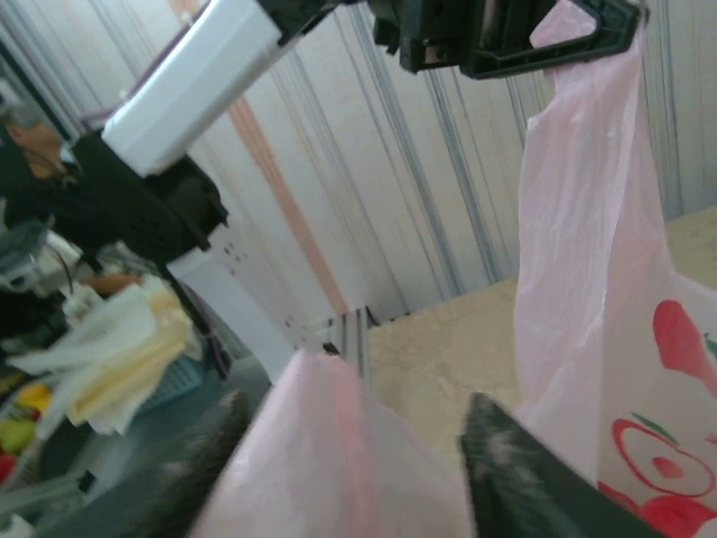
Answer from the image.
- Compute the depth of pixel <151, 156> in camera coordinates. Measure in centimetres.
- Approximately 36.6 centimetres
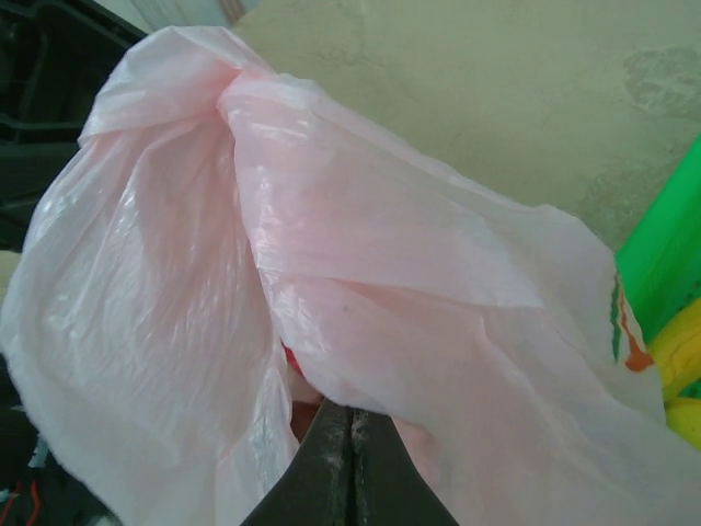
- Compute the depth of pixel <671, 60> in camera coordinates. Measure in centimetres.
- Approximately 38.0 centimetres
